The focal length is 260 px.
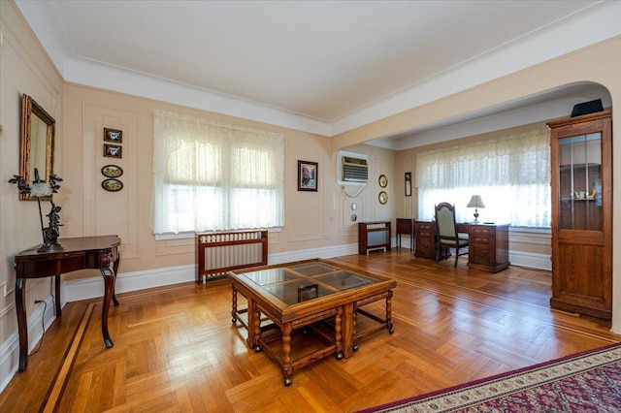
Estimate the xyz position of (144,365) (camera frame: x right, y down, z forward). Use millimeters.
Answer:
(-1203, 1147, 1847)

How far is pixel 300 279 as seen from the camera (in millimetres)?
2359

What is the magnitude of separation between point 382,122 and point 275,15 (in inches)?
97.3

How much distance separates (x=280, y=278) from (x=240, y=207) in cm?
218

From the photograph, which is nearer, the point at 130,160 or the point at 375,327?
the point at 375,327

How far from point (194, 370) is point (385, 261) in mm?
4042

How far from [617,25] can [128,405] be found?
4661 mm

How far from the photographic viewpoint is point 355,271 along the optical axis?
2578 mm

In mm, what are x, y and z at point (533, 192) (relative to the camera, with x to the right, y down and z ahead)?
(3938, -249, 4516)

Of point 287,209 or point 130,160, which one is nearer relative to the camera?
point 130,160

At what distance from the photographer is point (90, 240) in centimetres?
250

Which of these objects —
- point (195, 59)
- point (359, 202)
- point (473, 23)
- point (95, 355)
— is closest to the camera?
point (95, 355)

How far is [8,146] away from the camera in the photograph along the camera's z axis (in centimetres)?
180

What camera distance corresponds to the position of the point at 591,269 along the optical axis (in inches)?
102

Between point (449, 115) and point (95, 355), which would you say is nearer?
point (95, 355)

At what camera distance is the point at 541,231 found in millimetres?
4402

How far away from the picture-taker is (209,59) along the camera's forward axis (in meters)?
3.06

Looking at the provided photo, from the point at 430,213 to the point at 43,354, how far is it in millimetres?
6472

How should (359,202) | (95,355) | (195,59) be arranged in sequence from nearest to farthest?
(95,355), (195,59), (359,202)

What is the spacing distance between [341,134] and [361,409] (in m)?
4.61

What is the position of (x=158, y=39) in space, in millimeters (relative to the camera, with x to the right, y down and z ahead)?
(-1594, -1756, 2680)

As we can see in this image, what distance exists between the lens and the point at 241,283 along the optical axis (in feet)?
7.25

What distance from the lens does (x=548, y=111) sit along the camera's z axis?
4.29 m
